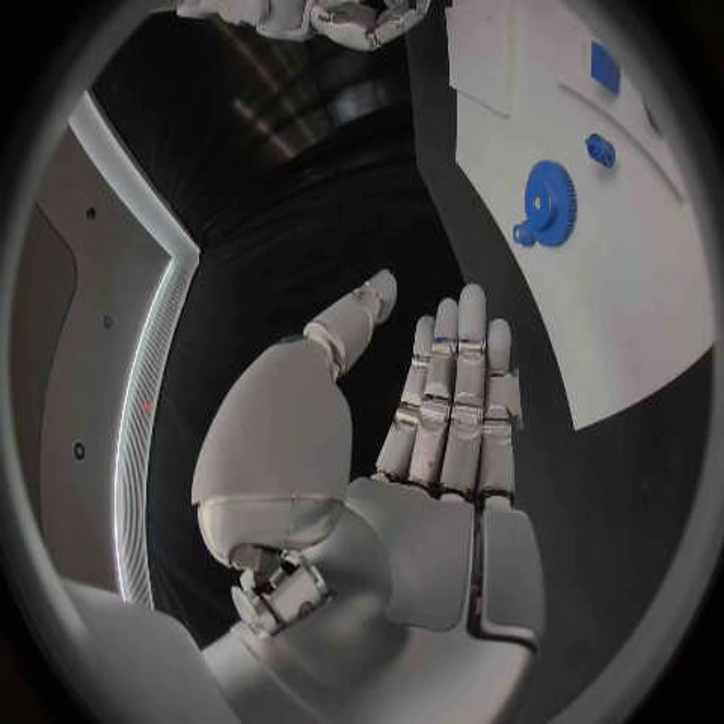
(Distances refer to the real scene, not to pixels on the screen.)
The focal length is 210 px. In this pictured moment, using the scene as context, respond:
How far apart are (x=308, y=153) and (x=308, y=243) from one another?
0.699 metres

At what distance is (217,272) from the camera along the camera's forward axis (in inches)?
54.58

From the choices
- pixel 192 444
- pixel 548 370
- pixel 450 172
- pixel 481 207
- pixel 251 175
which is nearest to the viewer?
pixel 548 370

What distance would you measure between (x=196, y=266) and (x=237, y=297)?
954 mm

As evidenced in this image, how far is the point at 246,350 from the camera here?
3.356 ft

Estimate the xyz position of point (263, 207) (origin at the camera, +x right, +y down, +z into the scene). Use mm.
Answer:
(-918, -1126, 1516)

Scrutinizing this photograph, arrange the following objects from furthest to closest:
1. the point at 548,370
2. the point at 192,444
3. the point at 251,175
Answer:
the point at 251,175, the point at 192,444, the point at 548,370

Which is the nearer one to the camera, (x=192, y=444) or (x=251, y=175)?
(x=192, y=444)

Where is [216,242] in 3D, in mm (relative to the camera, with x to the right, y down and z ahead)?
(-1497, -979, 1612)

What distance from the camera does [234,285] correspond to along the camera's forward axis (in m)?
1.256

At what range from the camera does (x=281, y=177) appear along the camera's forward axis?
1.351 m

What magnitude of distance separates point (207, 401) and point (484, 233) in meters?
1.362

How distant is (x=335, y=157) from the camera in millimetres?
1298

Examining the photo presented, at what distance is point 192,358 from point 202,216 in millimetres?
1171

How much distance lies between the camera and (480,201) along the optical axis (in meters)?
0.255

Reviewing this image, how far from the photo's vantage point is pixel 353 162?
1272 mm

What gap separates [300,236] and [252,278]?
39.9cm

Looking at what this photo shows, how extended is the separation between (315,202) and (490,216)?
145.8cm

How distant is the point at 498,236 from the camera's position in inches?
9.07

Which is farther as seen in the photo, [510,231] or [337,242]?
[337,242]

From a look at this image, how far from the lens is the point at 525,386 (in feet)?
0.752

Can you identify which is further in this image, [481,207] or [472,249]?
[472,249]

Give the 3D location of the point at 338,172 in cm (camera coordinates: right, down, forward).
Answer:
(-20.7, -119.3, 133.6)
